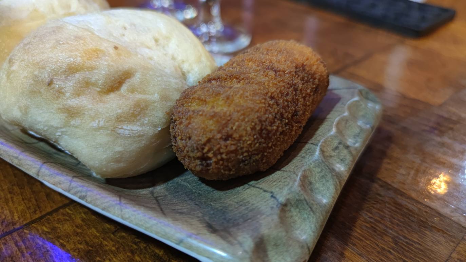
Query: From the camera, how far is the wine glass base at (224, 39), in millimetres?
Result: 498mm.
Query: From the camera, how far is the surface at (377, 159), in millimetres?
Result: 303mm.
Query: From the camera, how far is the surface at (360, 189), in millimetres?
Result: 280mm.
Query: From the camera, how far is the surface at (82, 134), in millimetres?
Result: 257mm.
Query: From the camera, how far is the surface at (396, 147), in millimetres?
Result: 313mm.
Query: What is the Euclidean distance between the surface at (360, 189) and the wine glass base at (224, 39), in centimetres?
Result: 27.4cm.
